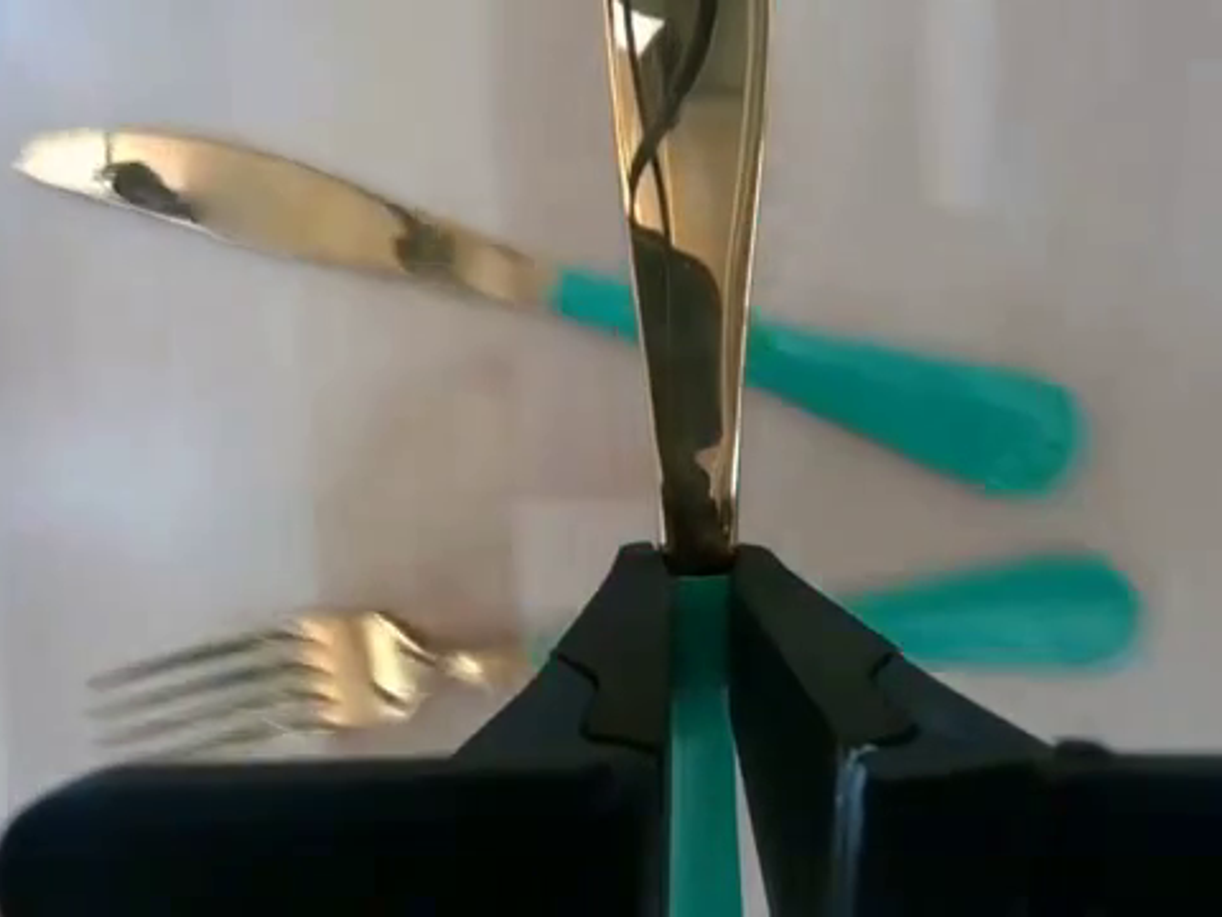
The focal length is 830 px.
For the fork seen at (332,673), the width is 2.7 cm.
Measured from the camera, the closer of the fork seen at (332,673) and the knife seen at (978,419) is the knife.
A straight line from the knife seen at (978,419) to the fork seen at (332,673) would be 14.5 cm long.
